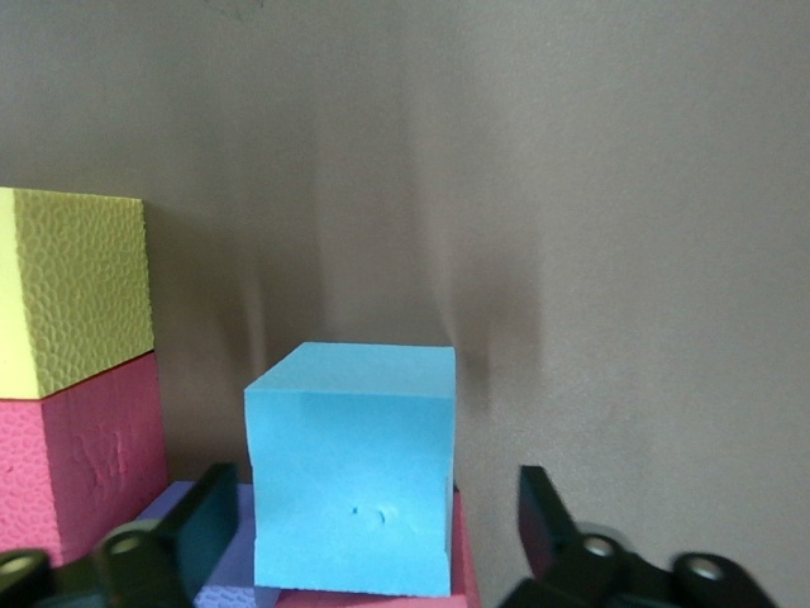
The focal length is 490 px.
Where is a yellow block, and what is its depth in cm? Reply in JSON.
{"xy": [74, 275], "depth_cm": 15.3}
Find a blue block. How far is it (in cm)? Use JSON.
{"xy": [352, 421], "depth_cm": 12.8}
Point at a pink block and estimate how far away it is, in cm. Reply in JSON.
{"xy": [82, 452], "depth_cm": 15.6}
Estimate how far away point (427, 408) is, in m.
0.13
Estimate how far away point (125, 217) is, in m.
0.18
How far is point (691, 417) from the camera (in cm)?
18.4
